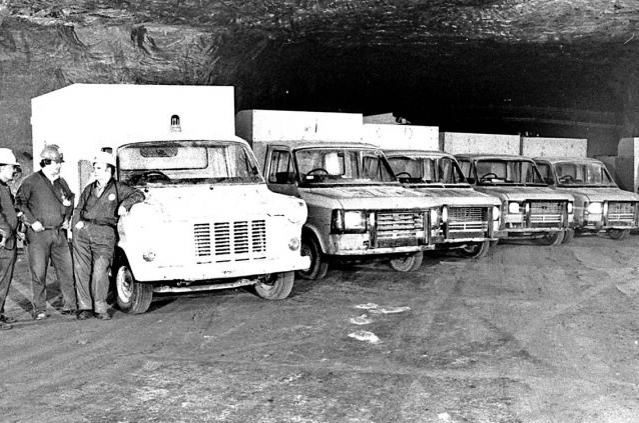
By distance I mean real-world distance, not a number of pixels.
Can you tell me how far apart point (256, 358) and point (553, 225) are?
7.83 metres

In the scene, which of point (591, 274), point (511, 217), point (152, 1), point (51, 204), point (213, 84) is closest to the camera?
point (51, 204)

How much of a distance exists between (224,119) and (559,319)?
17.2 feet

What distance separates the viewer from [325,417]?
4.39 metres

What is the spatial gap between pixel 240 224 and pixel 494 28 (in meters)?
13.5

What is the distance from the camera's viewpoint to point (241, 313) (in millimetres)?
7439

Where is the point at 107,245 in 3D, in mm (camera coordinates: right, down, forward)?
(-2096, 337, 7201)

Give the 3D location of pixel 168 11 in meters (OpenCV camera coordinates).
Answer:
(-3.31, -4.42, 15.84)

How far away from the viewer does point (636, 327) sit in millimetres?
6671

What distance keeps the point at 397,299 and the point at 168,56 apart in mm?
11756

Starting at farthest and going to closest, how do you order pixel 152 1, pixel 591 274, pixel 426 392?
pixel 152 1
pixel 591 274
pixel 426 392

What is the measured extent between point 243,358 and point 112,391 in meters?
1.13

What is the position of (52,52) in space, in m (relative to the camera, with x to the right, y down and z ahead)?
(-6.12, -3.66, 16.69)

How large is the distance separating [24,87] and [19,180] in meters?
2.37

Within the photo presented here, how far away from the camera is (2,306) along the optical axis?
6.99m

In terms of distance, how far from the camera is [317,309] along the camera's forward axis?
7.59 metres

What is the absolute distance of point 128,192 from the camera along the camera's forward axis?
7.32m

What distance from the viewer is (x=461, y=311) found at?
7.45 meters

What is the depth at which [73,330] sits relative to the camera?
6.83 m

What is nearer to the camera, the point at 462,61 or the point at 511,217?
the point at 511,217

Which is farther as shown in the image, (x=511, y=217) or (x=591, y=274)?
(x=511, y=217)

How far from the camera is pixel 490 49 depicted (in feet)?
68.8
